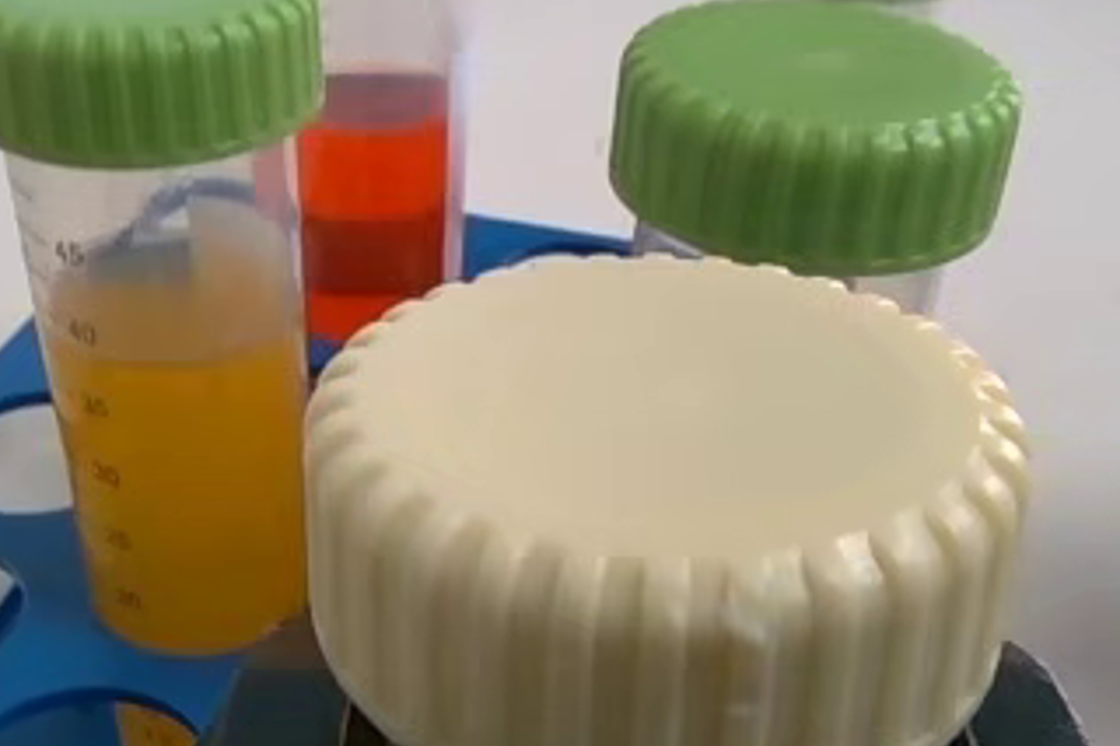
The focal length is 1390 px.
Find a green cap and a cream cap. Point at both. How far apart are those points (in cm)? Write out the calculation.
Green cap: at (110, 47), depth ≈ 11.7 cm
Cream cap: at (670, 527), depth ≈ 5.8 cm
Difference in the image plane ≈ 5.6 cm
Depth difference = 11.7 - 5.8 = 5.9 cm
Total distance = sqrt(difference in the image plane^2 + depth difference^2) = sqrt(5.6^2 + 5.9^2) = 8.1 cm
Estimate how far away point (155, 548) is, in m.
0.15
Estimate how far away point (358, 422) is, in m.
0.07
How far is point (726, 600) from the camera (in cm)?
5.5
